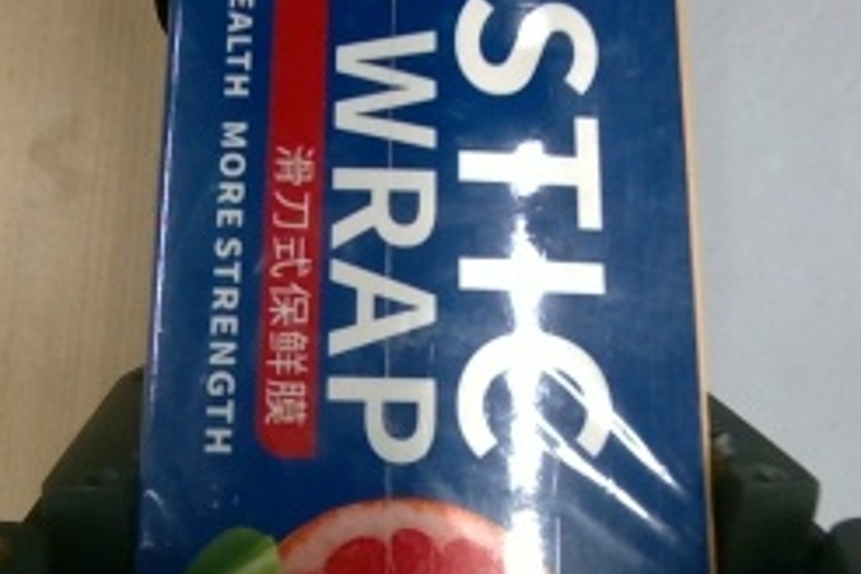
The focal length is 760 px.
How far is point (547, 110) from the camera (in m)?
0.071
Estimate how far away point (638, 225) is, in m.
0.070
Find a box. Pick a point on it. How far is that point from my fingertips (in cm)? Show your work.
Where the fingertips would meet: at (412, 432), depth ≈ 11.2 cm
Box: at (425, 390), depth ≈ 6.8 cm
Ahead = object depth - fingertip depth = 6.8 - 11.2 = -4.4 cm
Right of the fingertips ≈ -0.2 cm
Down from the fingertips ≈ -0.6 cm
Total distance = sqrt(ahead^2 + right^2 + down^2) = sqrt((-4.4)^2 + (-0.2)^2 + (-0.6)^2) = 4.4 cm
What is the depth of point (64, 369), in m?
0.171
